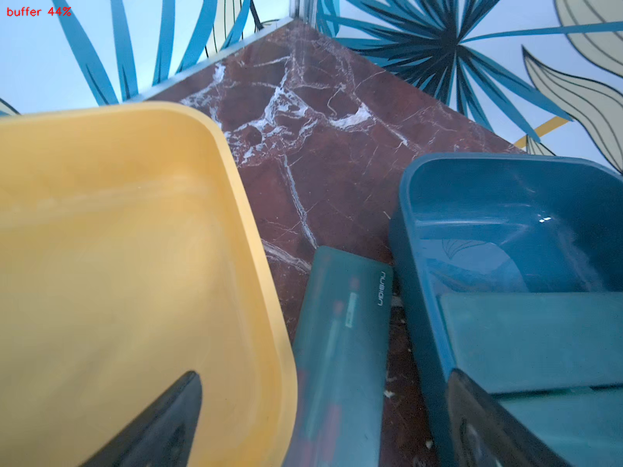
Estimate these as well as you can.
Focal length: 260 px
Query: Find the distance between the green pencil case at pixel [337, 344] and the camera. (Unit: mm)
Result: 189
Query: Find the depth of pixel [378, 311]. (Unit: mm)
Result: 202
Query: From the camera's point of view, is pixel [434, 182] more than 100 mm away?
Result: yep
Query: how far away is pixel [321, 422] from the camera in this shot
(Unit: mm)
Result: 167
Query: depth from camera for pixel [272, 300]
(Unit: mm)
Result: 148
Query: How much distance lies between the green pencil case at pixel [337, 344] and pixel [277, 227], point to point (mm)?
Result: 115
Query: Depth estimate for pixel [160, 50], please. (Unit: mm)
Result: 332
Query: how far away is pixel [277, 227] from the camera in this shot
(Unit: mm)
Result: 254
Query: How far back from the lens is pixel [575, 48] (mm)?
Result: 308
